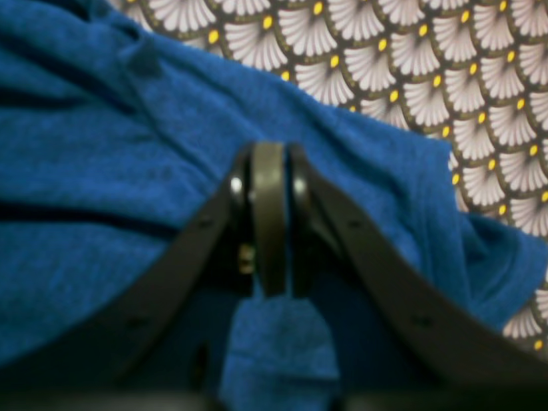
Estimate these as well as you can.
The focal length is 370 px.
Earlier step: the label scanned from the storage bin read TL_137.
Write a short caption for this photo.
A crumpled blue cloth lies on a surface with a scalloped fan pattern, with a blurry dark gripper in front.
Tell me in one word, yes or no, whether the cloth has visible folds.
Yes
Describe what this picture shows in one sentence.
A blurry dark gripper reaches in from the bottom over a wrinkled blue cloth, which is spread on a dark surface patterned with pale fan shapes and yellow dots.
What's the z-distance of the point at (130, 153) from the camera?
15.0 centimeters.
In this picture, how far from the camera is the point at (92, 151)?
14.7 centimeters.
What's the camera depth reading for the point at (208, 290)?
7.6 centimeters.
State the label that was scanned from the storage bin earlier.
The label scanned from the storage bin was TL_137.
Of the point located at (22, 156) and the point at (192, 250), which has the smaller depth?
The point at (192, 250).
